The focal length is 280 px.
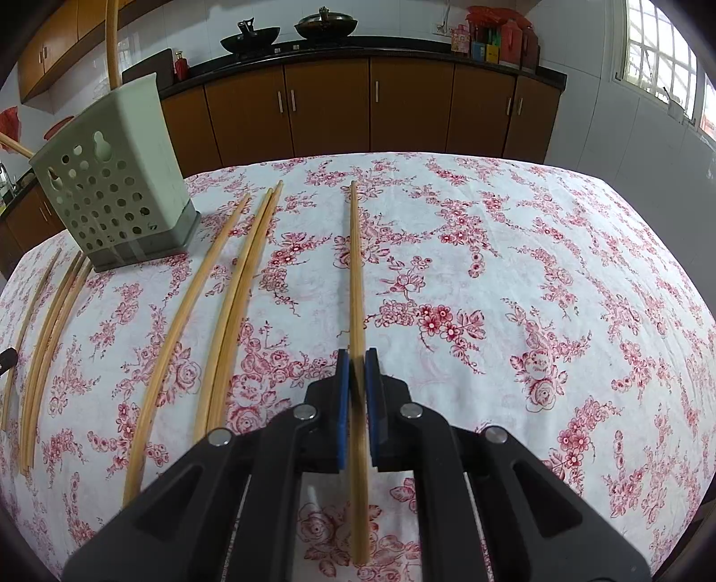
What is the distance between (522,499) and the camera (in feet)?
0.137

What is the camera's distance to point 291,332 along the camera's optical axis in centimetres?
14.1

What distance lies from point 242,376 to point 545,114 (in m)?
1.842

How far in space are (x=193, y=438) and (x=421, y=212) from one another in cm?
21.7

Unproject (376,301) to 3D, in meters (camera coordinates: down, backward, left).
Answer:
(0.005, -0.154, -0.011)

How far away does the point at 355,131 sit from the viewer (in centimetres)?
115.1

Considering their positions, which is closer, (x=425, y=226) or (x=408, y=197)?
(x=425, y=226)

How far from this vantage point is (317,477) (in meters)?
0.094

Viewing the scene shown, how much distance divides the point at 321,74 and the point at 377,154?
101.6 centimetres

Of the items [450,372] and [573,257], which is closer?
[450,372]

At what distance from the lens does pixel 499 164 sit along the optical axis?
295mm

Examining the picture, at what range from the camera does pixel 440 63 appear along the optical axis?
2.943 feet

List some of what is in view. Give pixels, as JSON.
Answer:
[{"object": "window", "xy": [662, 53]}]

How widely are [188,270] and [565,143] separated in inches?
72.57

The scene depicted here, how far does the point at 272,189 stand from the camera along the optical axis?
0.764 ft

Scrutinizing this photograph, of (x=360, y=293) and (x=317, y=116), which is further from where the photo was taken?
(x=317, y=116)

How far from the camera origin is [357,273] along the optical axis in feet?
0.544

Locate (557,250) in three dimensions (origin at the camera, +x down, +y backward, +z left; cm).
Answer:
(-3.5, -18.6, -16.9)
